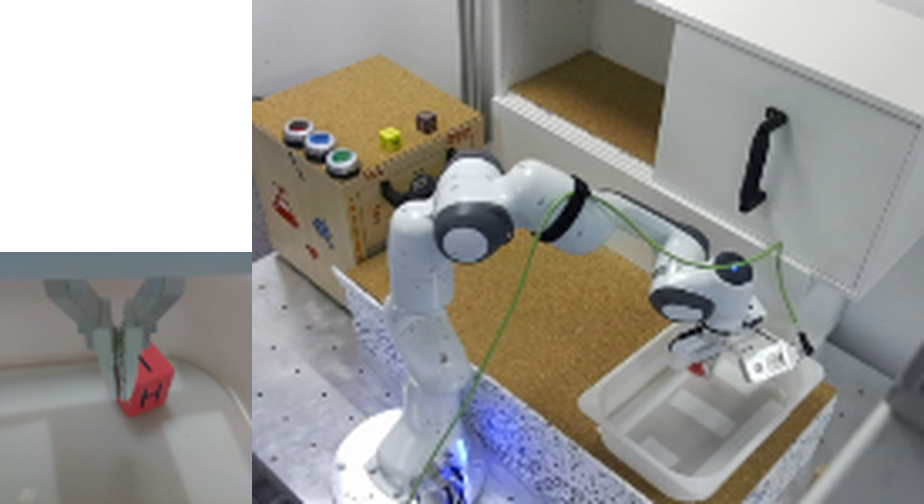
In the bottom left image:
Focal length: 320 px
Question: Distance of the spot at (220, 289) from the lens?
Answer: Roughly 0.238 m.

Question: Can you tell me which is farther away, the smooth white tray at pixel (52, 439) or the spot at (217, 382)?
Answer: The spot at (217, 382).

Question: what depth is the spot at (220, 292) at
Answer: Roughly 0.240 m.

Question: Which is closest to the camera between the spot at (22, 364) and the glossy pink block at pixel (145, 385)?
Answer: The glossy pink block at pixel (145, 385).

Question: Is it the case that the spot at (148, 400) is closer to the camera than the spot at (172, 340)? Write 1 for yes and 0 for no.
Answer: 1

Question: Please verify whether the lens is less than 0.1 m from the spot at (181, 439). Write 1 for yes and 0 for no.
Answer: 0

